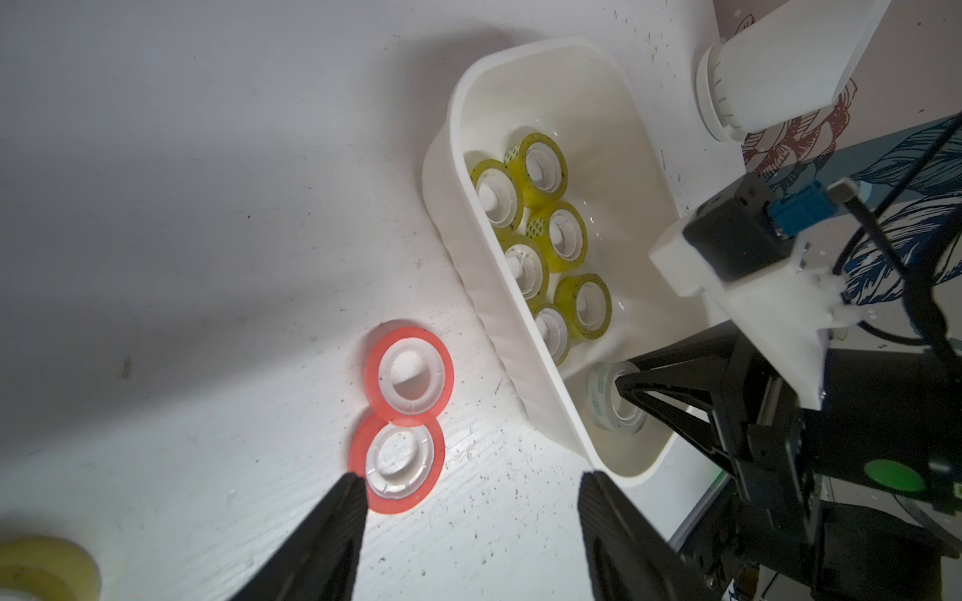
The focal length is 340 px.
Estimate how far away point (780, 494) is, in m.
0.14
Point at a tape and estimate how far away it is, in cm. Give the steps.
Position in the image: (399, 489)
Opposite edges: (348, 461), (441, 469)
Apparent span = √((441 - 348)² + (469 - 461)²) = 93 px
Actual span ≈ 5.2 cm
Distance from the camera = focal length × actual span / apparent span = 340 × 5.2 / 93 = 19.0 cm
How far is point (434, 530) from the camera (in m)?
0.20
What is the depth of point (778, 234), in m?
0.14
